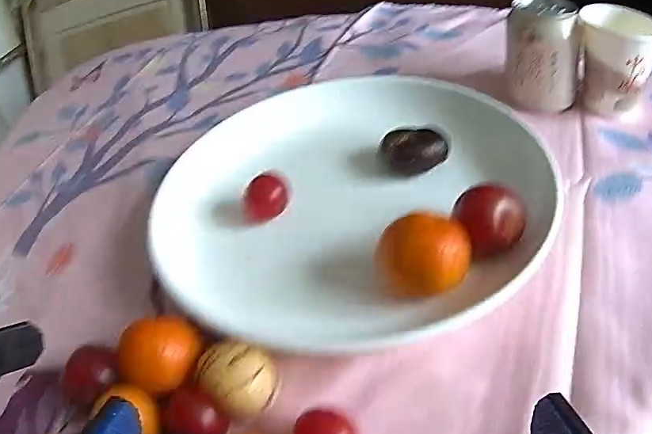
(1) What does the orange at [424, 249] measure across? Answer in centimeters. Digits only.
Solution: 4.8
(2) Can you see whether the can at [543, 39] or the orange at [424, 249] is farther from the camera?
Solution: can
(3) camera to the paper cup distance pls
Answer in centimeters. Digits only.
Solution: 29.5
